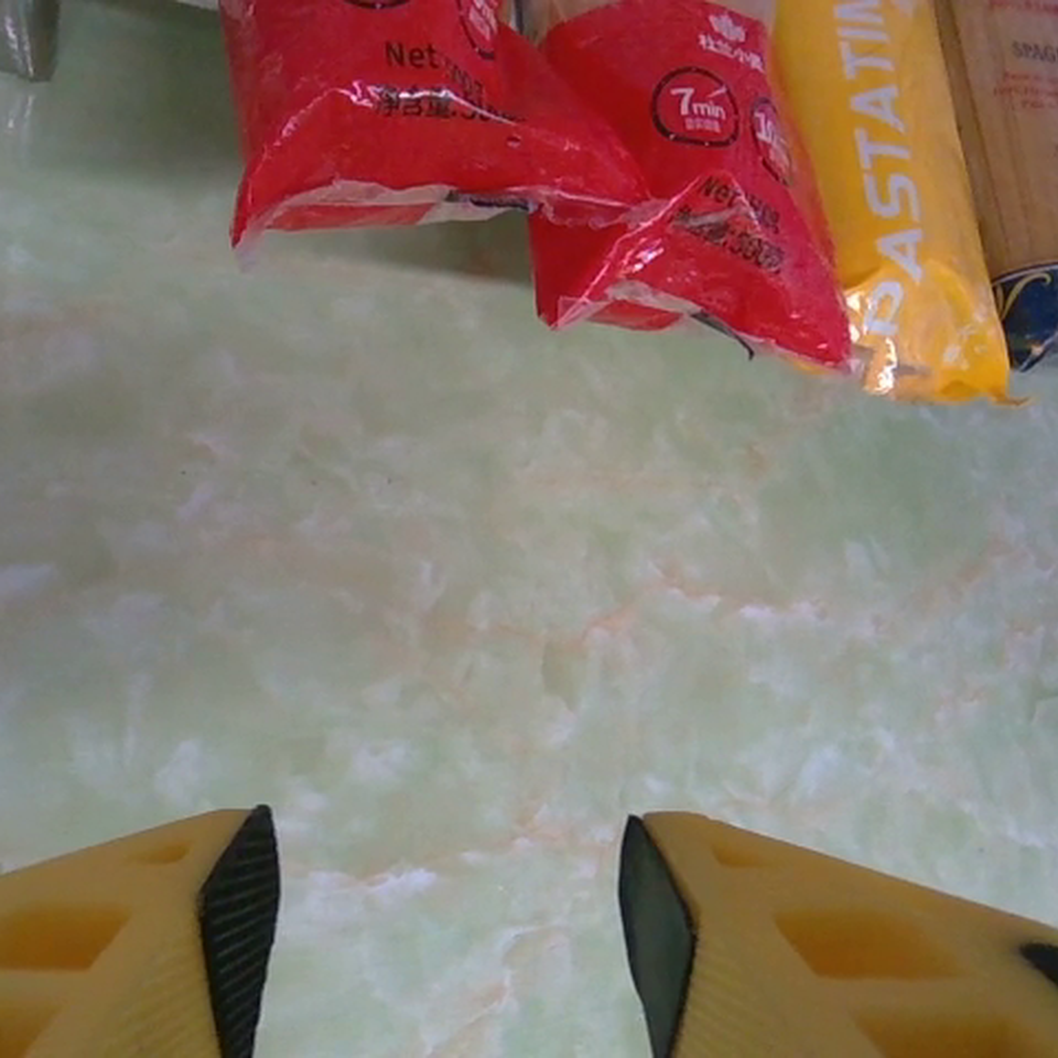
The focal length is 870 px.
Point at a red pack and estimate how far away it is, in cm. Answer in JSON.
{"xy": [389, 111], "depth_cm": 15.1}
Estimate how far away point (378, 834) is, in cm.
22.1
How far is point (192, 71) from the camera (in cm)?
25.8
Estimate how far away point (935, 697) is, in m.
0.323
